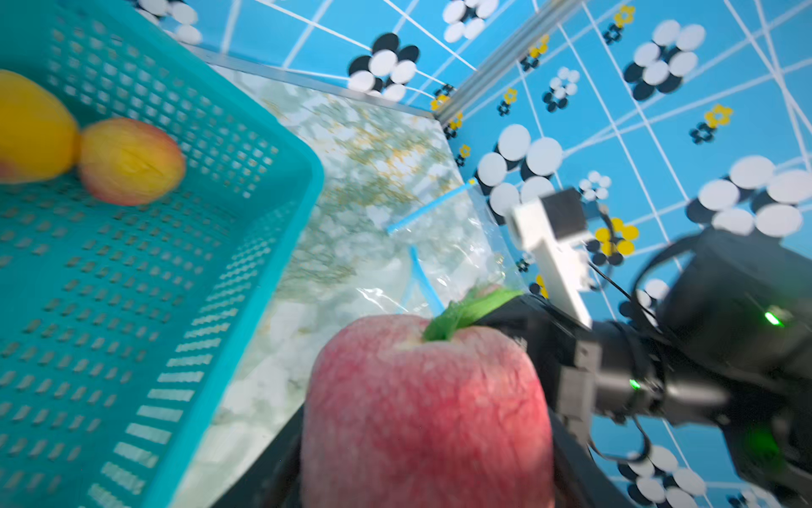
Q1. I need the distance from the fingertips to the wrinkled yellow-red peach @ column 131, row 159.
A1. 29.4 centimetres.

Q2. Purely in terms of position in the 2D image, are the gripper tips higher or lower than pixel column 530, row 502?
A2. Higher.

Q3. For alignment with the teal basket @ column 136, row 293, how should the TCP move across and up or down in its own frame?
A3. 24.6 centimetres to the left; 6.3 centimetres down.

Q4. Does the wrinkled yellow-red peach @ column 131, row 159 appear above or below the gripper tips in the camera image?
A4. Above.

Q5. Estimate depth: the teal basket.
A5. 24.7 centimetres.

